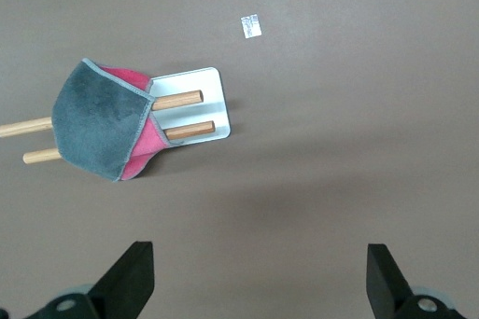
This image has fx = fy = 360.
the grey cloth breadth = 10.4 cm.
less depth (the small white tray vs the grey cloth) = The grey cloth.
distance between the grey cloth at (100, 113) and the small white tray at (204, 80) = 15.8 cm.
